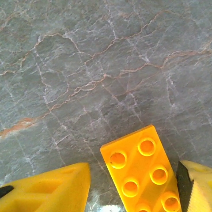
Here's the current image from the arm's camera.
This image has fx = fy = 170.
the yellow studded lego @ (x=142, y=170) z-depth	9.0 cm
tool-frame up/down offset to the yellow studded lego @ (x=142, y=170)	0.3 cm up
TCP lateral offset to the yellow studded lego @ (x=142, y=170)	0.6 cm to the right
